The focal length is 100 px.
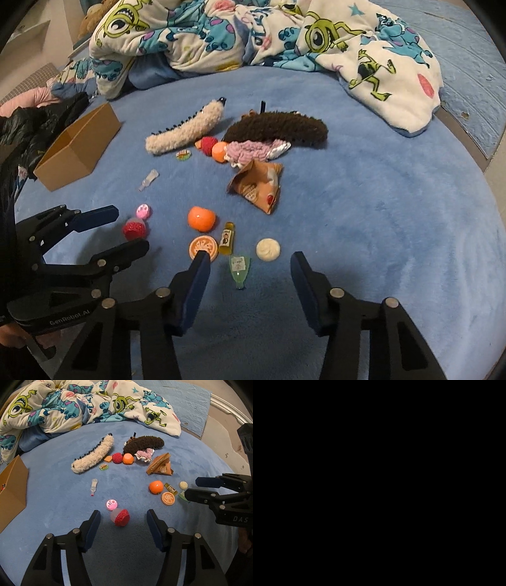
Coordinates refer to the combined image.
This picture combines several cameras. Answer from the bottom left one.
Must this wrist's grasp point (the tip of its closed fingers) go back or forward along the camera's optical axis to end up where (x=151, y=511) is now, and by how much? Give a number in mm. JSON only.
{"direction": "back", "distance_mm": 19}

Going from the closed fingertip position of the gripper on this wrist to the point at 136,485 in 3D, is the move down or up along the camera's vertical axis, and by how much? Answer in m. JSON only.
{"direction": "up", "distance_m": 0.035}

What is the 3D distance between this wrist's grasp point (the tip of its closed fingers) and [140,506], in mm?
34

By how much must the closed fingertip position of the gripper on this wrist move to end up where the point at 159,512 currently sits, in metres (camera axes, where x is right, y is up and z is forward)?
(0.056, -0.006, 0.012)

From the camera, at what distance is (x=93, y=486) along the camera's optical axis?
16.7 cm

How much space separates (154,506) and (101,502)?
86 millimetres

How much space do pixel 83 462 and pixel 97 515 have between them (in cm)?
12.6

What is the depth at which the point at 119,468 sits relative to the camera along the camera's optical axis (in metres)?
0.20

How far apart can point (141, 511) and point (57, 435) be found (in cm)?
56.8

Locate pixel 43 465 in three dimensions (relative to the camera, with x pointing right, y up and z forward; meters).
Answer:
(-0.263, 0.069, 0.233)

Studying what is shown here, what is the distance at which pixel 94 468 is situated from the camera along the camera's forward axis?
0.674 feet

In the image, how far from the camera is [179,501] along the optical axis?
151 mm

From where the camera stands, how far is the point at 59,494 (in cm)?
16.3

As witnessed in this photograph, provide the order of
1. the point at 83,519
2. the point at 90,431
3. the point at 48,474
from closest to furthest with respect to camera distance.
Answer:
the point at 83,519 → the point at 48,474 → the point at 90,431

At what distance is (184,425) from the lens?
0.51 metres

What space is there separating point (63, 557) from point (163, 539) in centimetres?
13.9

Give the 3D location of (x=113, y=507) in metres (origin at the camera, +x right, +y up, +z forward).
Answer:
(-0.016, -0.032, 0.144)

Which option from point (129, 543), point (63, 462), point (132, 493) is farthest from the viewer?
point (63, 462)

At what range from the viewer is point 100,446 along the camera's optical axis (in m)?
0.21

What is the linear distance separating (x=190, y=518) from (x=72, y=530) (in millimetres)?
170

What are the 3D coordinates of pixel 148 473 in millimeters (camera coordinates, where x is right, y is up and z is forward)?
(49, 26, 194)

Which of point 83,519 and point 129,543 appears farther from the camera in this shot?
point 83,519

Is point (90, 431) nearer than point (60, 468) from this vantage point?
No

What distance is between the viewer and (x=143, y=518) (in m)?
0.14

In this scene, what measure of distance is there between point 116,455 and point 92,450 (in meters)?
0.06

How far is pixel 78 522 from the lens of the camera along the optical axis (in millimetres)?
132

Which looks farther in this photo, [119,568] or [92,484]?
[92,484]
